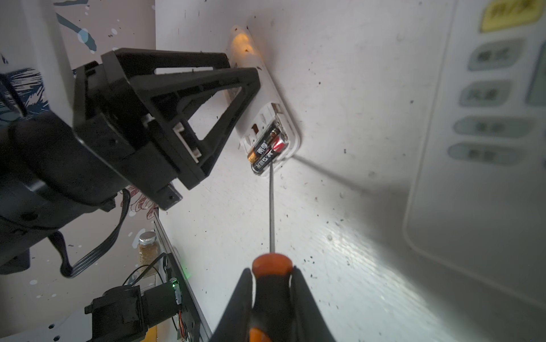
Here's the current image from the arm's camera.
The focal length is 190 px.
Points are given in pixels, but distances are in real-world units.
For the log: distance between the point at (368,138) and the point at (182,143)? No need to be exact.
11 cm
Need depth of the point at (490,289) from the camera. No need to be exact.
7 cm
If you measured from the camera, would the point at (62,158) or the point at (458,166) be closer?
the point at (458,166)
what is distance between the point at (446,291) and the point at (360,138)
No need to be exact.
7 cm
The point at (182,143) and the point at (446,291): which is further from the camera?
the point at (182,143)
